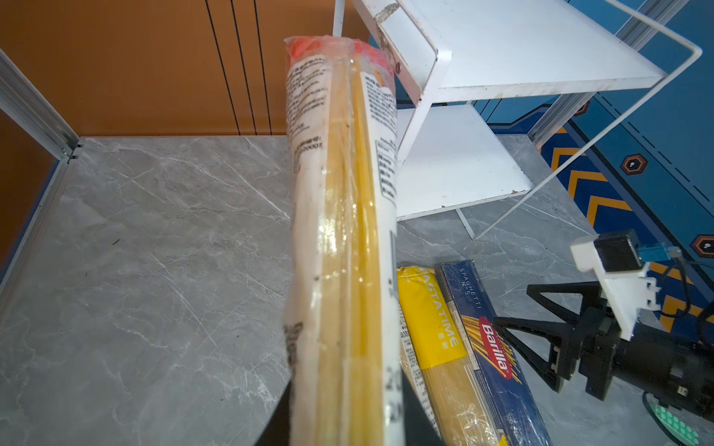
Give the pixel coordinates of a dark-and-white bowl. I can't spot any dark-and-white bowl.
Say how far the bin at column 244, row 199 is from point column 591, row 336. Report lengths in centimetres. I can't spot any bin.
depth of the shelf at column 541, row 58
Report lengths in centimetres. about 22.8 centimeters
